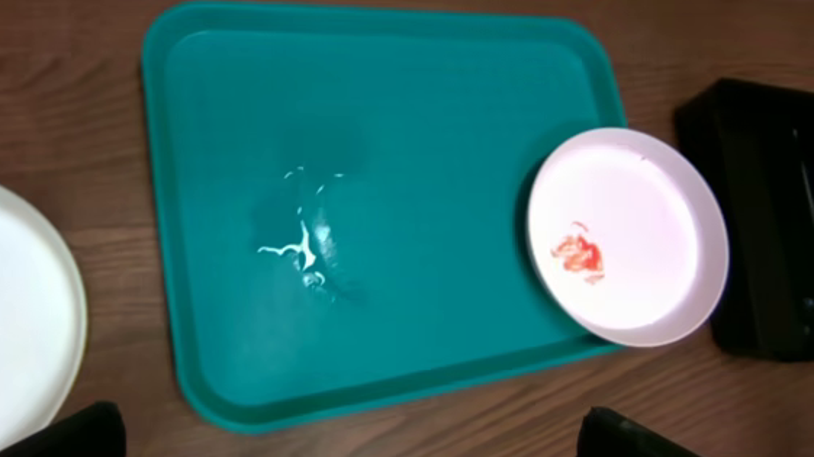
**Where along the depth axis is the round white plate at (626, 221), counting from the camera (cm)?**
Its depth is about 42 centimeters.

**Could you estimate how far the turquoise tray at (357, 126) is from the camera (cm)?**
It's 37 centimeters away.

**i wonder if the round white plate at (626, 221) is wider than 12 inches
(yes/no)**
no

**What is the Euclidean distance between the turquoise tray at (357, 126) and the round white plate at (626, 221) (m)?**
0.25 meters

